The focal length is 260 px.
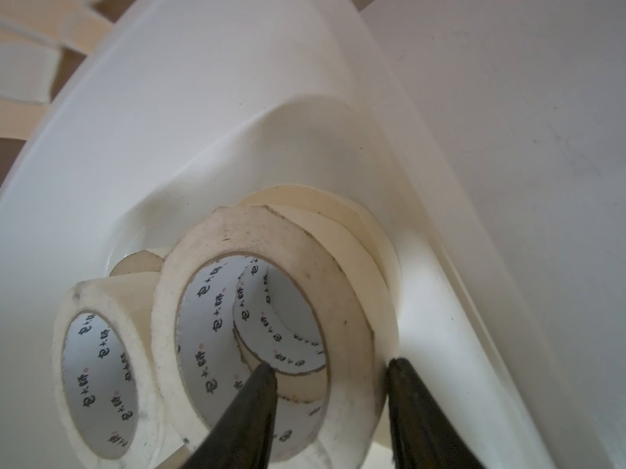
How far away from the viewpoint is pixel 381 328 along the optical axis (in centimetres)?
8.9

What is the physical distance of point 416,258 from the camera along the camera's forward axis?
14.6 centimetres

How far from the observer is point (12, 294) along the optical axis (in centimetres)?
21.2

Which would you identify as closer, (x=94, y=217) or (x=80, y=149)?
(x=80, y=149)

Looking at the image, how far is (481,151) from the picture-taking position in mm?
133

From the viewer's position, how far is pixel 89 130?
0.529 ft

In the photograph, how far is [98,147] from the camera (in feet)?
0.567

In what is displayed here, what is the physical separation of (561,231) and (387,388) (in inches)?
4.32

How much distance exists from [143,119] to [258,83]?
74mm

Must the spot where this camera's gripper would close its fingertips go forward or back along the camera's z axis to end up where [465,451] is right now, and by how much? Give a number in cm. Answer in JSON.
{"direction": "back", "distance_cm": 3.8}

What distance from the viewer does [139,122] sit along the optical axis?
16.4 centimetres

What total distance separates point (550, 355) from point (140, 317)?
20.7 cm

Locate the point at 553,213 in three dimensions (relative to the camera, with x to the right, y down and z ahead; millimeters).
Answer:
(115, -10, 120)

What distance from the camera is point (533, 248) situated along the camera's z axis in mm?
124

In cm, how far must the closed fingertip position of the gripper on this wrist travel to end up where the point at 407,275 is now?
7.7

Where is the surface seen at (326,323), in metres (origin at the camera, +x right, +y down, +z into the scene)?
(0.005, 0.028, 0.088)

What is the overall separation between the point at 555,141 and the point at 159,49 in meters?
0.197

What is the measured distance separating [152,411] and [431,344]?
149mm

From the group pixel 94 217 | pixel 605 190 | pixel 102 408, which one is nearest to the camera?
pixel 605 190

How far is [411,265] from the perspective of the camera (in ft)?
0.484

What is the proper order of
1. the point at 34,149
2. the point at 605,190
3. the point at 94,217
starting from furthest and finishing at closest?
the point at 94,217 → the point at 34,149 → the point at 605,190

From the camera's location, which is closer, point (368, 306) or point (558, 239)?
point (368, 306)

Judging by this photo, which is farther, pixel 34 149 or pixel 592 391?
pixel 34 149

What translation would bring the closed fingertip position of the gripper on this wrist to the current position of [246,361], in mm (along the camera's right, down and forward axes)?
(-42, 17, 54)

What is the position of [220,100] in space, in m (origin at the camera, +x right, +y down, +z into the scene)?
(-0.056, -0.076, 0.162)

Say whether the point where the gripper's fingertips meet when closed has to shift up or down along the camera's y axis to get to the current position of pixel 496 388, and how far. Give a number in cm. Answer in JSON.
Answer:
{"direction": "down", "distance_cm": 2.4}
